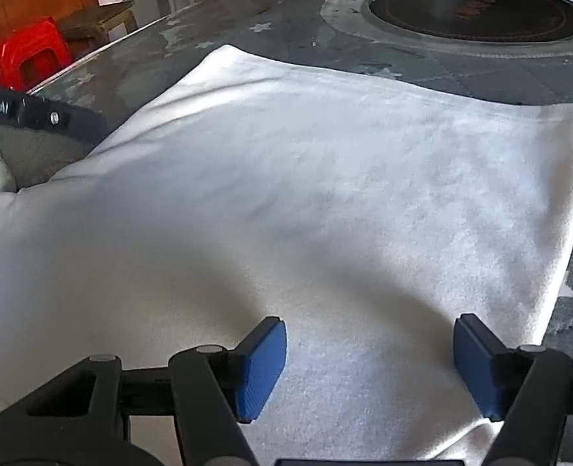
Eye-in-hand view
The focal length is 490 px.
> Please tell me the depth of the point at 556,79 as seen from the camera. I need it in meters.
0.291 meters
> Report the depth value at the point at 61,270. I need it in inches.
8.9 inches
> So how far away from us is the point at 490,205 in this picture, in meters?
0.204 meters
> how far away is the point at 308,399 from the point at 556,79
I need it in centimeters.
28.0 centimeters
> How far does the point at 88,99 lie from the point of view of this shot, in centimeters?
39.3 centimeters
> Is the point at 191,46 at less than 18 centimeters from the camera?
no
